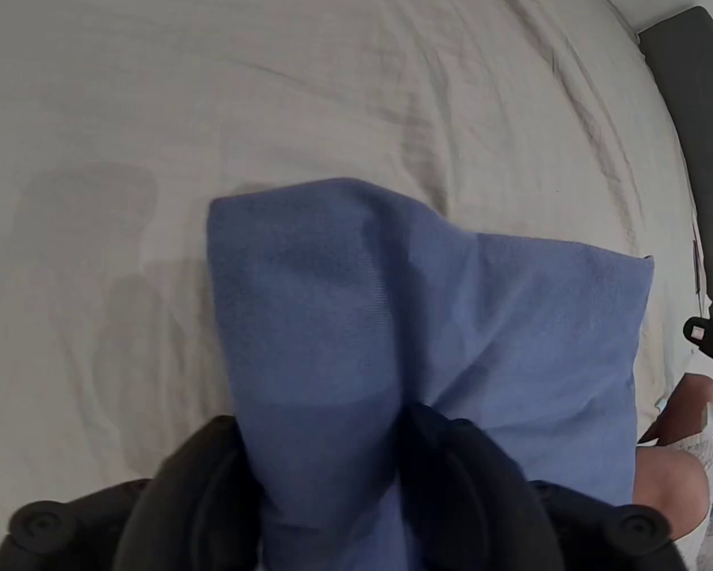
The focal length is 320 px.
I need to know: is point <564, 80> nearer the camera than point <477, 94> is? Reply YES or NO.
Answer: NO.
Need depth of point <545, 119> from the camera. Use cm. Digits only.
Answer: 17.8
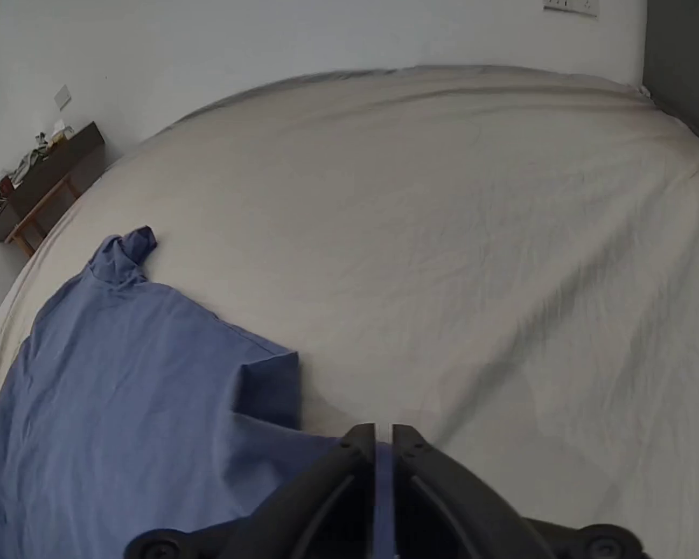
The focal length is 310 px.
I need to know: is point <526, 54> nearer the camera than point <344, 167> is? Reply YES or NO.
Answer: NO.
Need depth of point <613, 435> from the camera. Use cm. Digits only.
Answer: 10.9
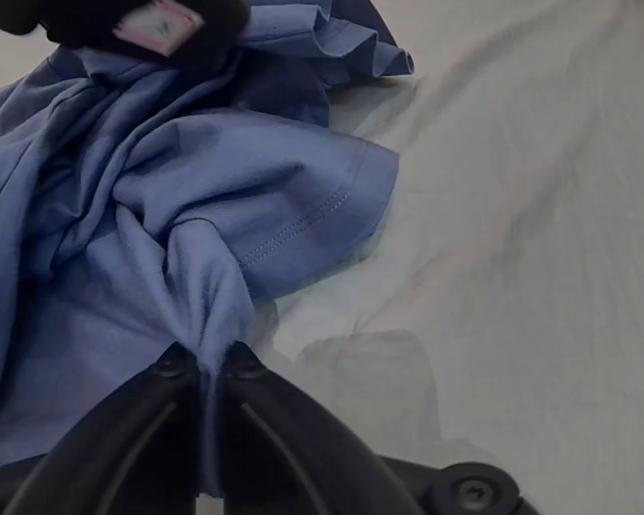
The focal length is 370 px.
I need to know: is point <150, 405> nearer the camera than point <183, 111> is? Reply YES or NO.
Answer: YES.
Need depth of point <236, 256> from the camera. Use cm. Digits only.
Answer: 13.1
